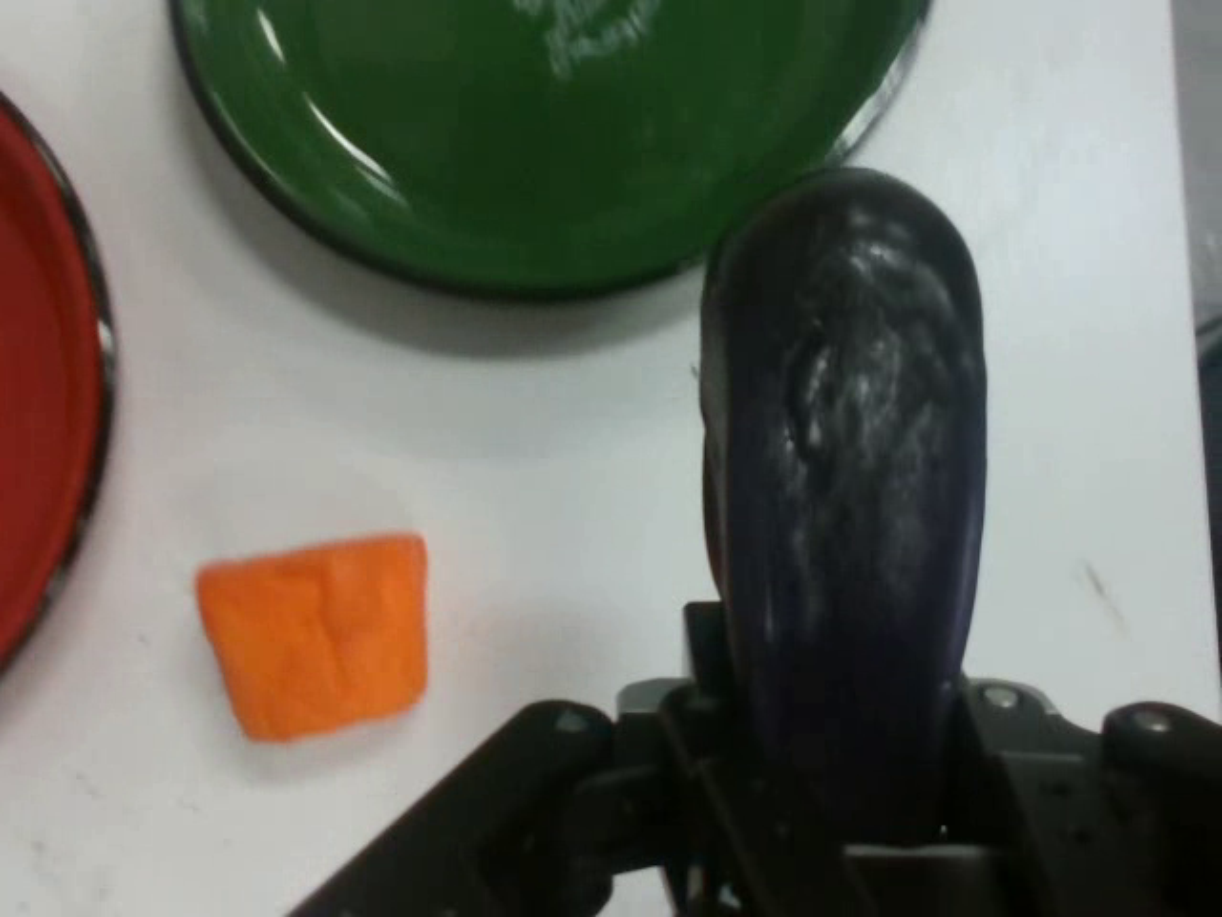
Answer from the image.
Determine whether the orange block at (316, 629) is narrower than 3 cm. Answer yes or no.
no
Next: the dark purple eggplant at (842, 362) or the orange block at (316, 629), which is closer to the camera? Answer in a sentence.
It looks like the dark purple eggplant is nearer.
